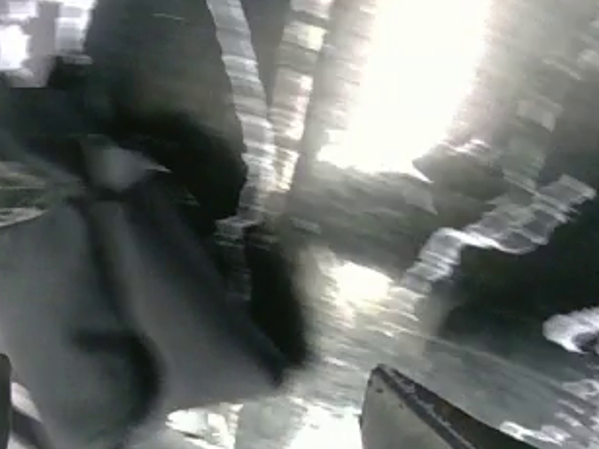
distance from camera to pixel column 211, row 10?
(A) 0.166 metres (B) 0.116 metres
(A) 0.166 metres

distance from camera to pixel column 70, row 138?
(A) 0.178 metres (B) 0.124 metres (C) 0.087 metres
(A) 0.178 metres

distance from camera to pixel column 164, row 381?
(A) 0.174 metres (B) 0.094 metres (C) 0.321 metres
(A) 0.174 metres

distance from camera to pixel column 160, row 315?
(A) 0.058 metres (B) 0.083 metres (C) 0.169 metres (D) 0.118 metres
(C) 0.169 metres

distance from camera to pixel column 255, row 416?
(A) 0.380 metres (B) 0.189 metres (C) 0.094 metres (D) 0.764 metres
(B) 0.189 metres

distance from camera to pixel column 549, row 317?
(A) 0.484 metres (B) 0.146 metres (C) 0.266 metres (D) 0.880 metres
(B) 0.146 metres

